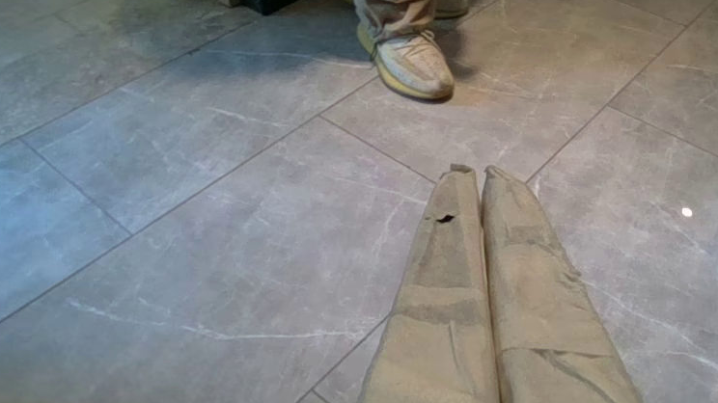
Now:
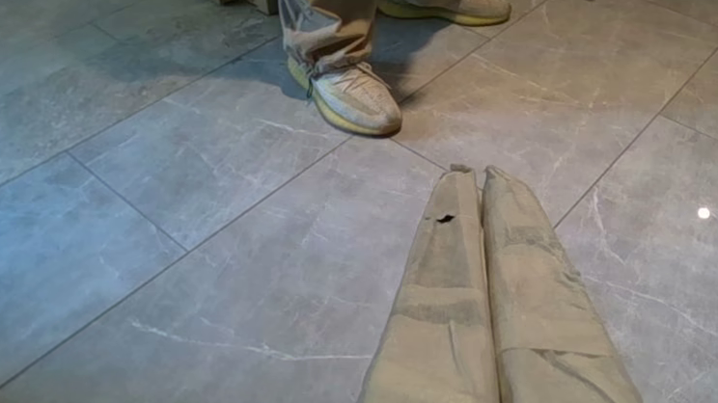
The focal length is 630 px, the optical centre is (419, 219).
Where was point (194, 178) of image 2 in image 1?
[143, 165]
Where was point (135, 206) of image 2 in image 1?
[83, 191]
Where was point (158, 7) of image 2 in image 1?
out of view
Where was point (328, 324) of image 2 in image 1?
[263, 305]
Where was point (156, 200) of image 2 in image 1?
[105, 185]
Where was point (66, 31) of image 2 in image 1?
[28, 22]
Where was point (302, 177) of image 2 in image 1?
[250, 164]
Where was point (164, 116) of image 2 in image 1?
[119, 104]
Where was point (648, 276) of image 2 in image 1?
[582, 260]
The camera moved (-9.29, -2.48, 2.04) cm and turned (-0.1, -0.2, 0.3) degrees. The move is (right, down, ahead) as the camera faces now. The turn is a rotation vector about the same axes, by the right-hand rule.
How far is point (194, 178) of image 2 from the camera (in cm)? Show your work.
Match in image 1: (143, 165)
Lens distortion: small
With the camera's turn undone = (143, 165) rotated by (0.1, 0.2, -0.3) degrees = (145, 165)
Shift in x = 145 − 194 = -49 px
Pixels from centre = 145 − 419 = -274 px
Depth = (focal length × move right − pixels from centre × move ahead) ÷ shift = (630 × (-9.29) − (-274) × 2.04) ÷ (-49) = (-5852.7 − (-558.96)) ÷ (-49) = -5293.74 ÷ (-49) = 108.0 cm
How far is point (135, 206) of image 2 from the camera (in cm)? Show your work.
Match in image 1: (83, 191)
Lens distortion: small
With the camera's turn undone = (83, 191) rotated by (0.1, 0.2, -0.3) degrees = (86, 192)
Shift in x = 86 − 135 = -49 px
Pixels from centre = 86 − 419 = -333 px
Depth = (focal length × move right − pixels from centre × move ahead) ÷ shift = (630 × (-9.29) − (-333) × 2.04) ÷ (-49) = (-5852.7 − (-679.32)) ÷ (-49) = -5173.38 ÷ (-49) = 105.6 cm
